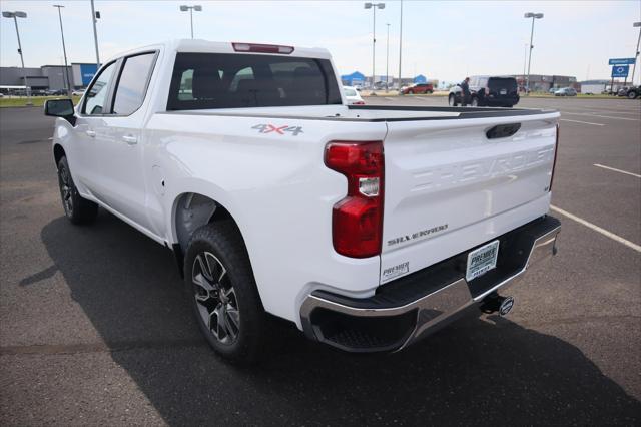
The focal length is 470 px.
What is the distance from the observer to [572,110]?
86.8 ft

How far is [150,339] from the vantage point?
3189 millimetres

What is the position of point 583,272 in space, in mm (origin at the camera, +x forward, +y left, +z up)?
(4254, -2385, -532)

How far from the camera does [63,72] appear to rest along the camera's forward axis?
226ft

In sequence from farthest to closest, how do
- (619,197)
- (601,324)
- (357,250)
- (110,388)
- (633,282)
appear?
(619,197), (633,282), (601,324), (110,388), (357,250)

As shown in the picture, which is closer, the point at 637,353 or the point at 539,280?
the point at 637,353

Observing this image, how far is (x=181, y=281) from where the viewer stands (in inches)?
164

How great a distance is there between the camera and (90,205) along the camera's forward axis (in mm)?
5562

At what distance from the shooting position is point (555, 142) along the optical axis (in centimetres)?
315

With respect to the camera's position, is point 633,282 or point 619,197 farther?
point 619,197

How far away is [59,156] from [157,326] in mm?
3577

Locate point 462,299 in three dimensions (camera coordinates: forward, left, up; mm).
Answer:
(2281, -689, -417)

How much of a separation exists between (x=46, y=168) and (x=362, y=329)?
9834mm

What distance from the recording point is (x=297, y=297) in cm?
218

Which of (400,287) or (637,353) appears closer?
(400,287)

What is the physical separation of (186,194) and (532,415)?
2.38m

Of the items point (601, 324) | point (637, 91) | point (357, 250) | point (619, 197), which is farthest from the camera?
point (637, 91)

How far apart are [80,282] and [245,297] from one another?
236 centimetres

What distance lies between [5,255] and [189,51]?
3055 mm

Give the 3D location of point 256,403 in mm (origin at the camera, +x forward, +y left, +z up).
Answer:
(2541, 345, -1028)

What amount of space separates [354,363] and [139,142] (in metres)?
2.16

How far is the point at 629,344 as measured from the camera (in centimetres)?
309

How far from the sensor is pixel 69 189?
5660 millimetres
